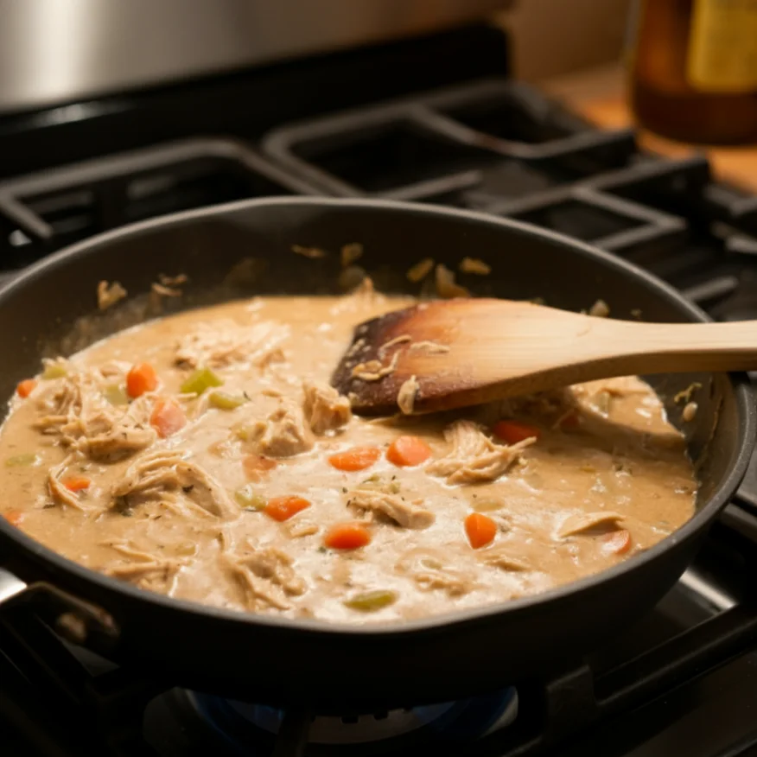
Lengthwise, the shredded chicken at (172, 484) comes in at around 4.5 centimeters.
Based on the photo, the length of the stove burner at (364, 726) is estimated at 11.2 centimeters.
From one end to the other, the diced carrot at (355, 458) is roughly 2.0 centimeters.
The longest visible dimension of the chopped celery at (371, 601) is 1.8 centimeters.
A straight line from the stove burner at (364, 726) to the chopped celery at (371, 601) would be 4.3 centimeters long.
